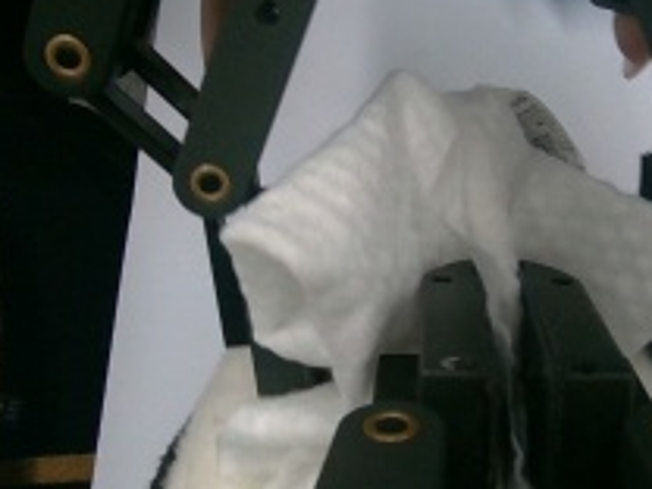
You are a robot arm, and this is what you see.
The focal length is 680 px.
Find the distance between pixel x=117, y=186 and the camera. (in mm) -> 371
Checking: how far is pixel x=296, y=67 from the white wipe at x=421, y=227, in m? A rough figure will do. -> 0.21
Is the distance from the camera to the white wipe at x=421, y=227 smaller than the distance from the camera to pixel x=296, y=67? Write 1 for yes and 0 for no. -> 1
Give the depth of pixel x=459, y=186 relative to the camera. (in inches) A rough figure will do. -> 4
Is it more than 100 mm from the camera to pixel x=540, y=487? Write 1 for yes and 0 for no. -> 0
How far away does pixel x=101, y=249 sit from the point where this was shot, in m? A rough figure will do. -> 0.35
